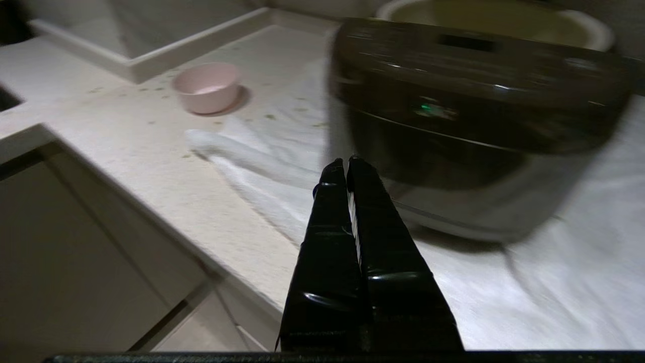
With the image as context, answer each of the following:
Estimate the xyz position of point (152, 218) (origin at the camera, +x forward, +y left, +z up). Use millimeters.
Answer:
(458, 239, -49)

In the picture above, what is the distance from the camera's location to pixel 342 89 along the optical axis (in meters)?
0.281

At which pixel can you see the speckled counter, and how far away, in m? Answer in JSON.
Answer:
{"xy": [126, 150], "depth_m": 0.508}

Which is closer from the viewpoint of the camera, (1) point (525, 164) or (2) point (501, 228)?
(1) point (525, 164)

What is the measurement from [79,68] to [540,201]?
90.5 centimetres

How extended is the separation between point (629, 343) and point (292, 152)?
409mm

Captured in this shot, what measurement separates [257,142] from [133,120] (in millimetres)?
262

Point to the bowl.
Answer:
[206,86]

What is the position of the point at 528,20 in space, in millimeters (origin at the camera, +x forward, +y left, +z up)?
(414, -265, 209)

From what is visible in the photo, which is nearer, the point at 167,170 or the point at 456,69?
the point at 456,69

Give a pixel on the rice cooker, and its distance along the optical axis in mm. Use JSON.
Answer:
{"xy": [474, 116], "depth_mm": 232}

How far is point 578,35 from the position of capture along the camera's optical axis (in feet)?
1.156

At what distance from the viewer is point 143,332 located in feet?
3.292

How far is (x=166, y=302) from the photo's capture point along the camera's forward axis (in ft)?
3.391

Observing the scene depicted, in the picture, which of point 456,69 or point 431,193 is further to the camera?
point 431,193

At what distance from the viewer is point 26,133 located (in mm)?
567

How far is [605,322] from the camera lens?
0.947 feet

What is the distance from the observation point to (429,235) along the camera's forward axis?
0.357m

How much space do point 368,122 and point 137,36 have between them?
0.599 m

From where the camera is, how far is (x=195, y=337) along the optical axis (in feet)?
3.652

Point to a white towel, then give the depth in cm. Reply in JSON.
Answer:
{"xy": [554, 282], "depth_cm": 31.1}
